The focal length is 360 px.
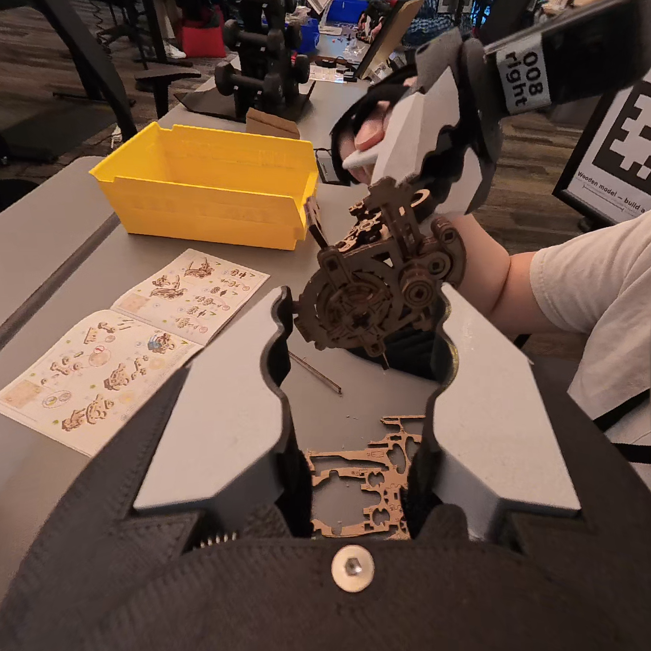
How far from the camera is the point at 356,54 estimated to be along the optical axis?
163.8 cm

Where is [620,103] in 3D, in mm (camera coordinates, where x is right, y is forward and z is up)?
(553, 599, 412)

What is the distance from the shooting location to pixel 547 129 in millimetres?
3244

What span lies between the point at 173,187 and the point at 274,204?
13.9 centimetres

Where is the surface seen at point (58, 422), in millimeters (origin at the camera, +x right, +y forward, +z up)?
(-257, 388, -95)

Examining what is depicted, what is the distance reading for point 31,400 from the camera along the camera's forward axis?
1.324 ft

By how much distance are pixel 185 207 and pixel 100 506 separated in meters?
0.549

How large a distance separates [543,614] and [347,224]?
663 mm

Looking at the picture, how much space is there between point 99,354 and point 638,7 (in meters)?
0.523

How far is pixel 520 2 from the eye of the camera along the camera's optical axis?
162.9cm

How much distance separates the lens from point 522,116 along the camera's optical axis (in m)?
3.497

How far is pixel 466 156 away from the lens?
193mm

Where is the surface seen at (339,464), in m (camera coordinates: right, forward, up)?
(0.018, 0.361, -0.139)

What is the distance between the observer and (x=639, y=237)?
0.306m

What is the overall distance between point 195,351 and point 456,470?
417mm

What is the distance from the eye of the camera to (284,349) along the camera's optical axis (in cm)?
10.9

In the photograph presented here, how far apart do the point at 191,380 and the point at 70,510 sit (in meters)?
0.033

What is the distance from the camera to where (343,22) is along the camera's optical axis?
2.240m
